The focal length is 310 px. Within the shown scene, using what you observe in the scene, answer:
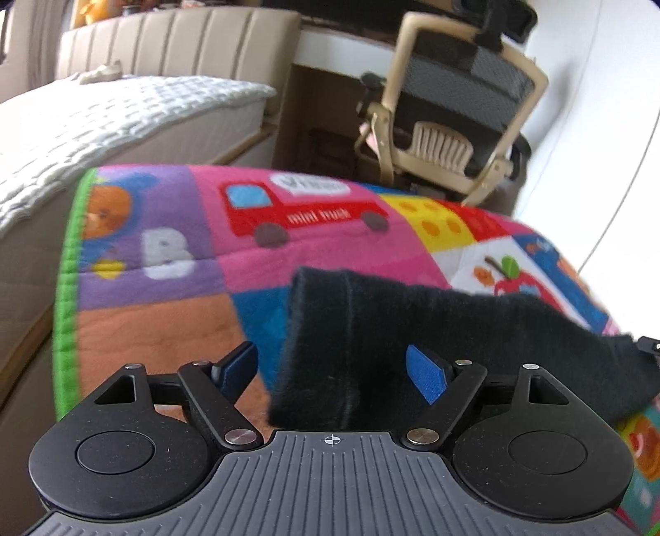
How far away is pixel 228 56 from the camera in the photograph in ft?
3.010

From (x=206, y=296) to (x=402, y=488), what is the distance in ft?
0.512

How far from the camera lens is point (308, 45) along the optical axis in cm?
94.1

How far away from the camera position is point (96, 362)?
0.116m

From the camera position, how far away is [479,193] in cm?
85.3

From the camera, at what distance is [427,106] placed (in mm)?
811

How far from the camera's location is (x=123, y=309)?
5.66 inches

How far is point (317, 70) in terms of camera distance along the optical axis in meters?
1.274

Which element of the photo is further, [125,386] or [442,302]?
[442,302]

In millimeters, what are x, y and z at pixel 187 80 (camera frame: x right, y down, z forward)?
(-511, -686, 876)

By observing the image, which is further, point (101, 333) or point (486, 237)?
point (486, 237)

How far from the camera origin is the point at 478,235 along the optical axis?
335 mm

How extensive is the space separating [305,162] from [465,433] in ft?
5.657

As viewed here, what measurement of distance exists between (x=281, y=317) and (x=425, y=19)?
33.21 inches

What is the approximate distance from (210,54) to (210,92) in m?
0.399

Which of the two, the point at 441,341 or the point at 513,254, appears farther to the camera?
the point at 513,254

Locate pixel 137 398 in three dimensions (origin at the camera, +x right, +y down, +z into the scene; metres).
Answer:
(-0.053, 0.036, 0.069)

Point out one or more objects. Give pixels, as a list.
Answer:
- black garment (412, 330)
